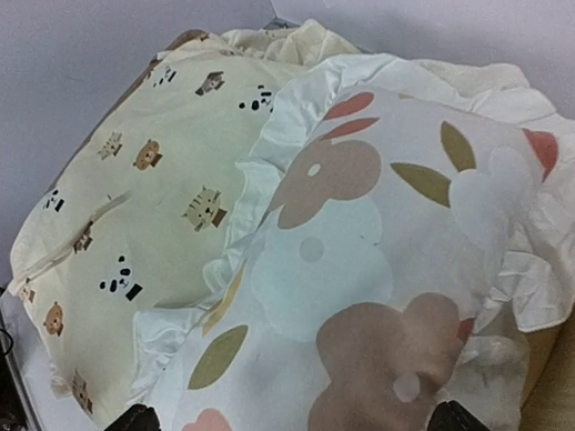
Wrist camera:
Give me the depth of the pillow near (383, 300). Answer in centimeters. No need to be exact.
~13 centimeters.
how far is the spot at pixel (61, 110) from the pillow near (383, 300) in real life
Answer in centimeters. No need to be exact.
~58 centimeters.
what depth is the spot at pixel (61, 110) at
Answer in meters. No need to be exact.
~0.51 meters.
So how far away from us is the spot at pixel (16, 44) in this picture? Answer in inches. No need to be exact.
~16 inches.
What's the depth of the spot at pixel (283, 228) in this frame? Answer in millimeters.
~159 millimeters.
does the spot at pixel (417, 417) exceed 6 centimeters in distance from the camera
Yes.
